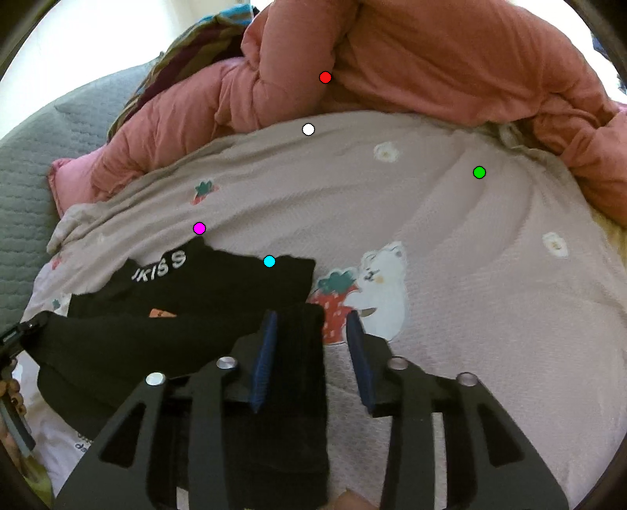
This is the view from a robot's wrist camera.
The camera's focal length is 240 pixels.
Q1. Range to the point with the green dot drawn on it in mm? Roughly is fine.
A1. 233 millimetres

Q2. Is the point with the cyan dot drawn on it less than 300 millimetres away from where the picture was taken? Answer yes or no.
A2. Yes

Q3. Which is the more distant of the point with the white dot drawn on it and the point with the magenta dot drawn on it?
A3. The point with the white dot drawn on it

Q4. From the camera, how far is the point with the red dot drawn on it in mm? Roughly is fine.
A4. 336 millimetres

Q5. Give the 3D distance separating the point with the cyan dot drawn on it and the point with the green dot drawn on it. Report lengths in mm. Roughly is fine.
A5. 272 millimetres

